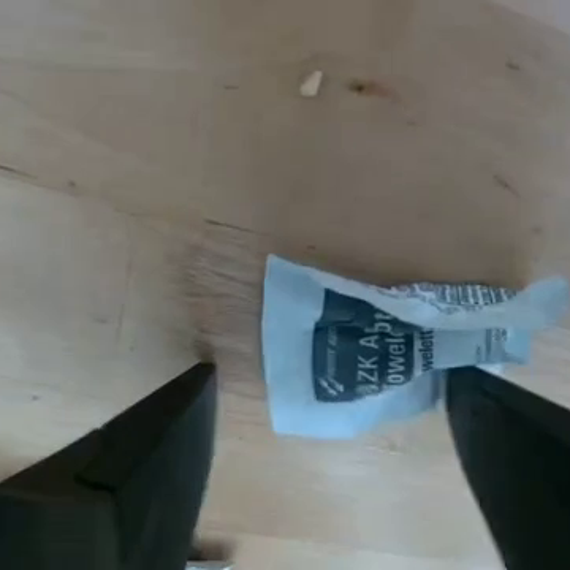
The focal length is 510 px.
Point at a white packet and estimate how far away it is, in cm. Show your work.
Position in the image: (363, 341)
Edge pixels: (263, 343), (506, 362)
Apparent span = sqrt((506 - 263)**2 + (362 - 343)**2) = 244 px
Actual span ~ 4.7 cm
Distance from the camera = focal length * actual span / apparent span = 510 * 4.7 / 244 = 9.8 cm
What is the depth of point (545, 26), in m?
0.071
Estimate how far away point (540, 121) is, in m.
0.079
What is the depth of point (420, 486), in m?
0.135
